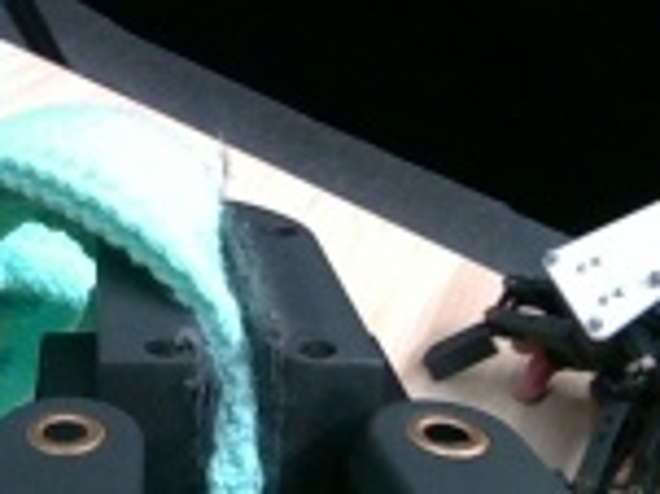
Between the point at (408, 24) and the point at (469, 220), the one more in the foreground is the point at (408, 24).
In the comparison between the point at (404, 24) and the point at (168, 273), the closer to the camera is the point at (168, 273).
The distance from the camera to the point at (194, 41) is 1.68 m.
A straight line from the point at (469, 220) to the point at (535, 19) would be 0.42 m long.
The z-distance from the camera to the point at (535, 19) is 1.43 m.
